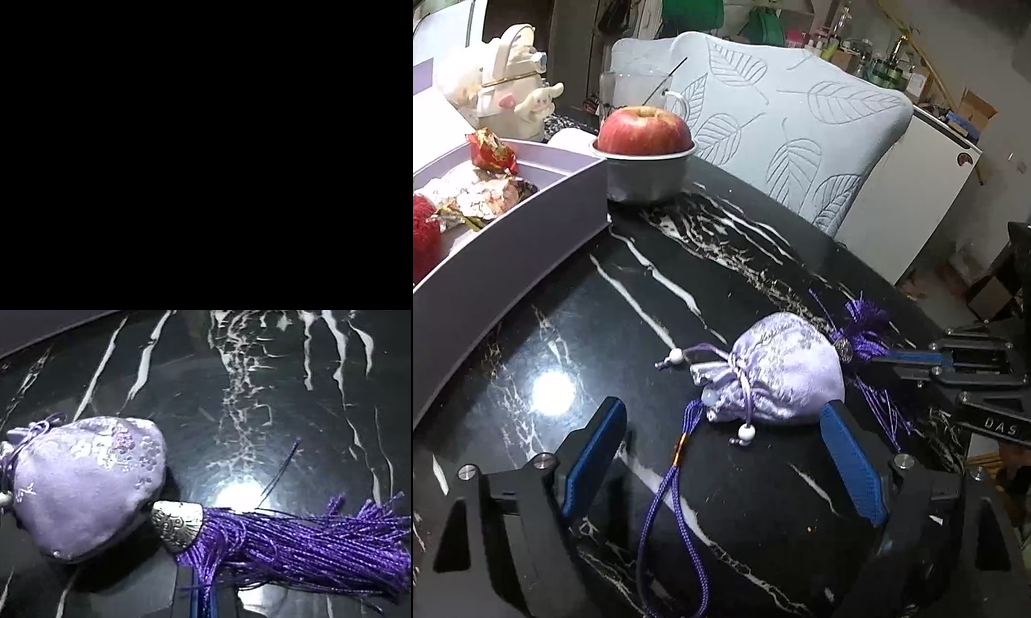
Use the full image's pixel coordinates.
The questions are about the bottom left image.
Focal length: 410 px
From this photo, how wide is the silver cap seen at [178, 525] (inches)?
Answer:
The real-world width of the silver cap seen at [178, 525] is close to 0.7 inches.
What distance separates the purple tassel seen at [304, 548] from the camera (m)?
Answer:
The camera sees the purple tassel seen at [304, 548] at a depth of 0.128 meters.
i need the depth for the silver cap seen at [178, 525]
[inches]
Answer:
The distance from the camera to the silver cap seen at [178, 525] is 5.4 inches.
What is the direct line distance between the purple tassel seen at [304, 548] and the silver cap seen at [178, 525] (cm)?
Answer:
The direct distance between the purple tassel seen at [304, 548] and the silver cap seen at [178, 525] works out to 4.2 centimeters.
